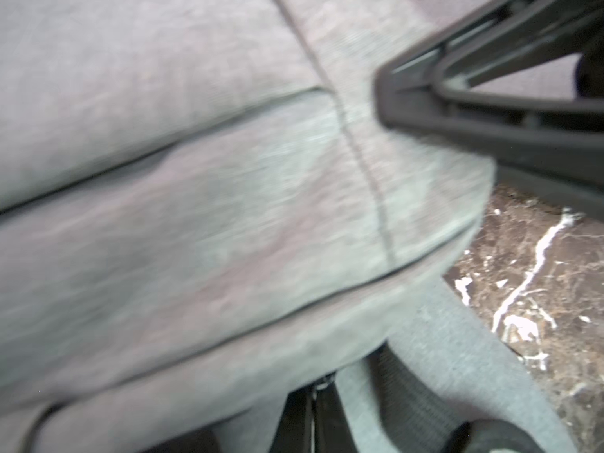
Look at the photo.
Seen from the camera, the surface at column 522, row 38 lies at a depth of 2.3 inches.
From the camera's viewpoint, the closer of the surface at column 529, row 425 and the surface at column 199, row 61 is the surface at column 199, row 61.
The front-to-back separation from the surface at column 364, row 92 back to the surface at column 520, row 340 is 4.9 inches.
